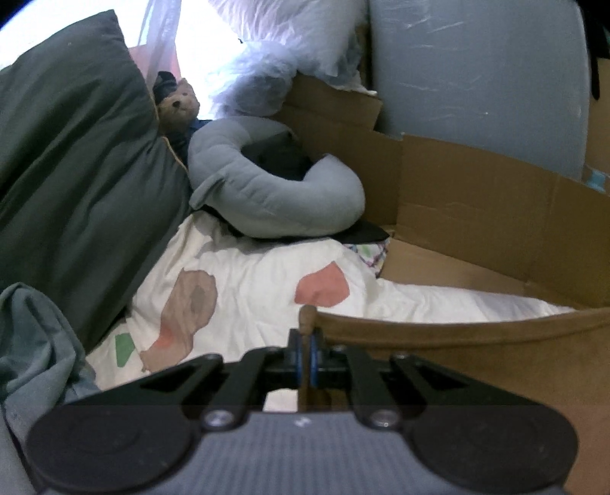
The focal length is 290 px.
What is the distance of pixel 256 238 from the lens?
41.7 centimetres

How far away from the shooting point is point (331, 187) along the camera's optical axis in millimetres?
395

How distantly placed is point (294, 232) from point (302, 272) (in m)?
0.062

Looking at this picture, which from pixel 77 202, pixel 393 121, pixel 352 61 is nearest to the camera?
pixel 77 202

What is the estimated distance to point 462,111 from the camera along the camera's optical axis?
375 mm

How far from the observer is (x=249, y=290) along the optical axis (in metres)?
0.325

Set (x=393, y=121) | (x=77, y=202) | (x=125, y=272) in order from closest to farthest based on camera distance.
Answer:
(x=77, y=202), (x=125, y=272), (x=393, y=121)

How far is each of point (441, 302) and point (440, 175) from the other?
23.8 centimetres

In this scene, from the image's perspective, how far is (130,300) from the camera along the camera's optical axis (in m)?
0.342

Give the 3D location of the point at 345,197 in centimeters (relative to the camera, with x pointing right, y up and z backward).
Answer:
(6.6, 11.1, -40.2)

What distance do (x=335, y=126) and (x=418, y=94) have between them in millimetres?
172

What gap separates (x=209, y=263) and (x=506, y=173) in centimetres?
49.8

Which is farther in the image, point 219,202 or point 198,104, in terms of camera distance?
point 198,104

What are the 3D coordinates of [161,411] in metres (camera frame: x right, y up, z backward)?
(-0.035, -0.035, -0.059)

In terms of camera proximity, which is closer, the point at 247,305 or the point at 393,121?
the point at 247,305

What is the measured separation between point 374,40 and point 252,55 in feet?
0.775

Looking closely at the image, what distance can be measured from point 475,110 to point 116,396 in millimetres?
564

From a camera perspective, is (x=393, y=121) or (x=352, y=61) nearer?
(x=352, y=61)

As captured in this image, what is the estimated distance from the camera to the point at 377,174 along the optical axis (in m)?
0.502

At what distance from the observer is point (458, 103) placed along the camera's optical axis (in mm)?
371

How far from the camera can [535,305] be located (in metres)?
0.331

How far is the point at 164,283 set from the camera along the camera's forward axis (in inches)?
13.49

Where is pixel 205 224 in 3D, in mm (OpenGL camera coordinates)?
(-145, 73, -409)
